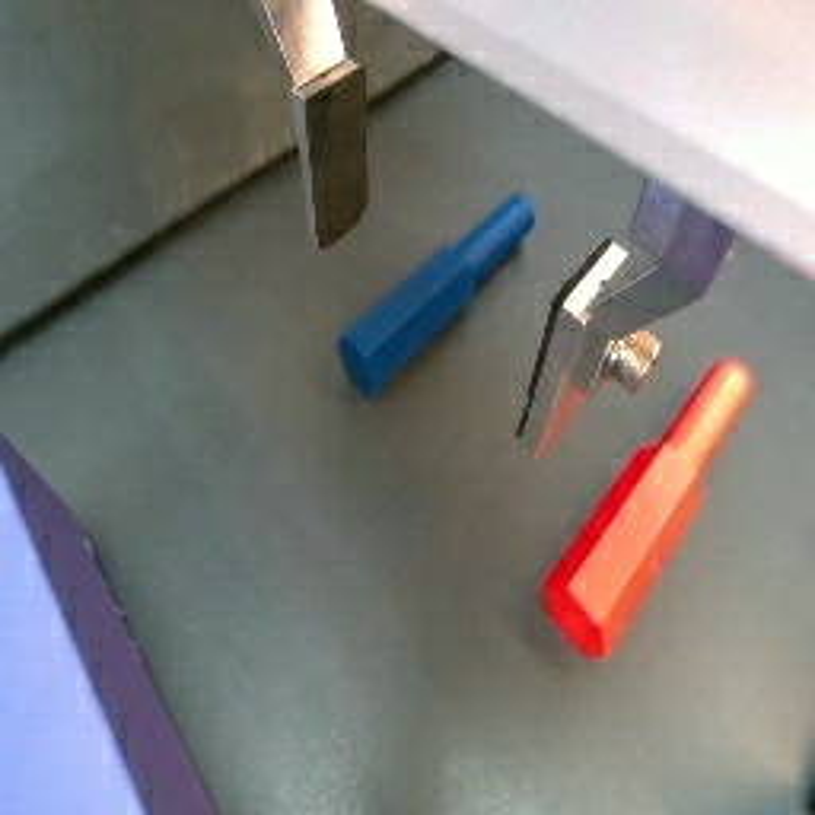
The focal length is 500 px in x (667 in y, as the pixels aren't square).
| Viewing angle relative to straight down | 35 deg |
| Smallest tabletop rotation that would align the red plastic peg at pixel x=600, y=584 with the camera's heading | 44 deg |
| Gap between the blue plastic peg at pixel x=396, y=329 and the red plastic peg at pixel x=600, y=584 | 7.5 centimeters |
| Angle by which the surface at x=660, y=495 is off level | 2 deg |
